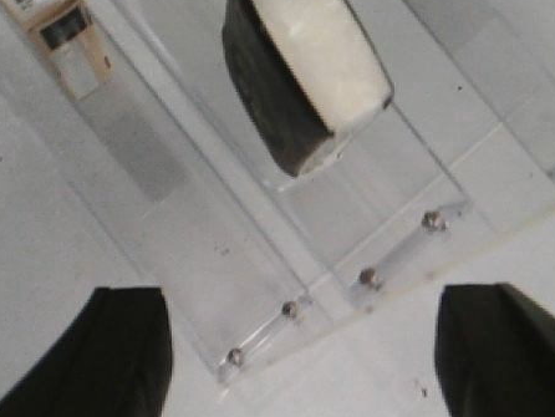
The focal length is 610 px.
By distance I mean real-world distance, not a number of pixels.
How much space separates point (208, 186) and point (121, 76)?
69mm

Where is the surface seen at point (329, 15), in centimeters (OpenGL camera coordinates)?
(1.4, 5.1, -15.8)

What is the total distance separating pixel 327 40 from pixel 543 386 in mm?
102

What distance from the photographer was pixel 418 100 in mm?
322

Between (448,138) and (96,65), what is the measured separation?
18.0 centimetres

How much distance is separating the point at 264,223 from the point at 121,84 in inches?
3.87

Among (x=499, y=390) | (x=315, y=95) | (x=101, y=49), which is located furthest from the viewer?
(x=101, y=49)

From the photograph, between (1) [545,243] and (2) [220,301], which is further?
(1) [545,243]

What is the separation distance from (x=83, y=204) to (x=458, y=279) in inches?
7.43

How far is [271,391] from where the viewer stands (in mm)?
295

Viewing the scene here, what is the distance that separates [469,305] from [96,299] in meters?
0.064

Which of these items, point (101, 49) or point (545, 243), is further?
point (545, 243)

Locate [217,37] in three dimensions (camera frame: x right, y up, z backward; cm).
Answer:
(-3.1, 8.7, -30.9)

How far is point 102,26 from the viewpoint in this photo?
302 millimetres

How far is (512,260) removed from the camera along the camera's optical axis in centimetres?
31.8

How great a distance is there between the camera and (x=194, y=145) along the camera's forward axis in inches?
11.89

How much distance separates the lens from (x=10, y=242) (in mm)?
287

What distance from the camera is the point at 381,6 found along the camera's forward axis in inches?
12.79

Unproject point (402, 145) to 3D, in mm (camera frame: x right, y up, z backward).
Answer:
(65, 33, -318)

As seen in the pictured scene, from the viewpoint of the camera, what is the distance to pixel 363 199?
0.312 metres

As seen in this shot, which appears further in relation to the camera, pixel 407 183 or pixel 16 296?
pixel 407 183

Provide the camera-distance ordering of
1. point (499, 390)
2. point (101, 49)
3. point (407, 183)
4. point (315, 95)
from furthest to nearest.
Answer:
point (407, 183) > point (101, 49) > point (315, 95) > point (499, 390)

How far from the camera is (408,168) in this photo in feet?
1.039
